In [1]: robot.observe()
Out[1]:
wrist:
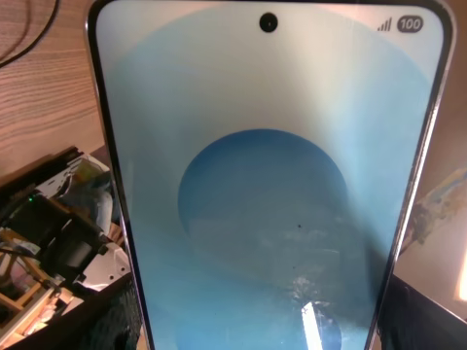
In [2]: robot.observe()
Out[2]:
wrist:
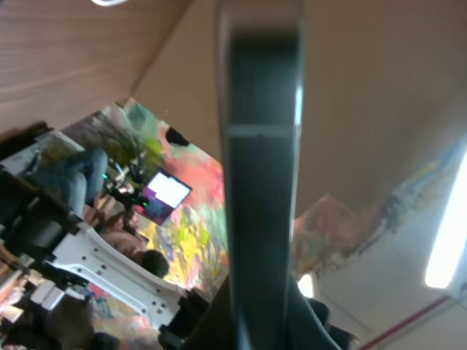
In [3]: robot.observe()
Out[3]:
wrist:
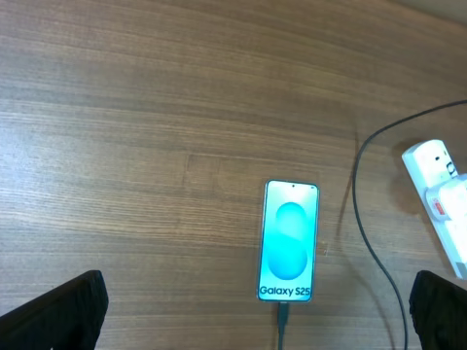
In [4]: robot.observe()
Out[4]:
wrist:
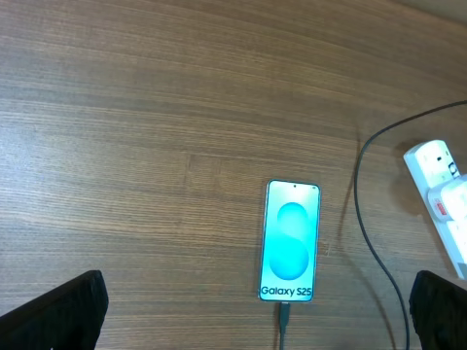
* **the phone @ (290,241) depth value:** 38.5 cm
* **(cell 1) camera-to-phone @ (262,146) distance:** 7.0 cm
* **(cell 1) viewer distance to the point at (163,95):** 6.7 cm
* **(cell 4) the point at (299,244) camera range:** 38.7 cm
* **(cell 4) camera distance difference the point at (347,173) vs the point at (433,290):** 34.1 cm
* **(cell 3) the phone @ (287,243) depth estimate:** 38.6 cm
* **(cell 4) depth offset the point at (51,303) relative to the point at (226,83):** -33.0 cm
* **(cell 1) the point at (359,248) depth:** 7.7 cm
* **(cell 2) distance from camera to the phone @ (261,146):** 4.7 cm
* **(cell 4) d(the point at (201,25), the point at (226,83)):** 8.1 cm
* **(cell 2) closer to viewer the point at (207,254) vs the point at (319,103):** The point at (319,103)
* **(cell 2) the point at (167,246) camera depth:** 282.7 cm
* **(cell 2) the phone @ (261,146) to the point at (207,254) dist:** 289.3 cm
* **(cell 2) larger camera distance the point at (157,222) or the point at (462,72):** The point at (157,222)
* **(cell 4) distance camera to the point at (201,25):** 41.0 cm
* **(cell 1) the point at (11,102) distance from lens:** 36.2 cm
